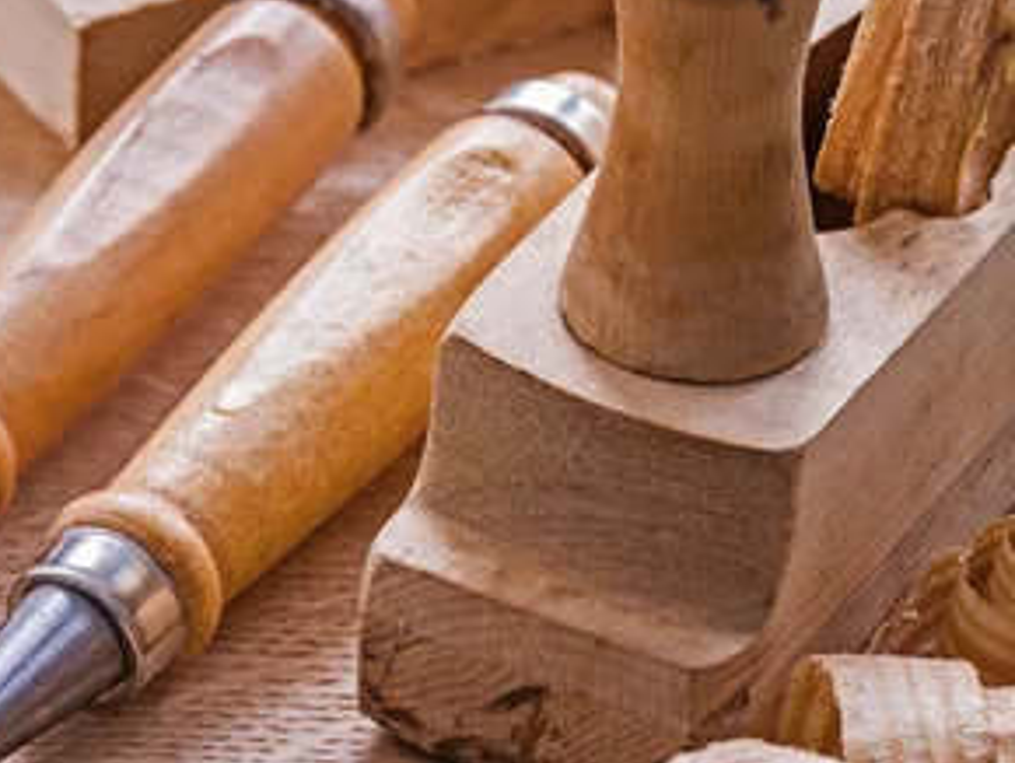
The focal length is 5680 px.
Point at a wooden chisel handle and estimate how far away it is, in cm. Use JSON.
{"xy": [334, 362], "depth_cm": 67.4}
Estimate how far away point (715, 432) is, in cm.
62.3
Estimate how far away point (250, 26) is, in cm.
71.0
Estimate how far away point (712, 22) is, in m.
0.607
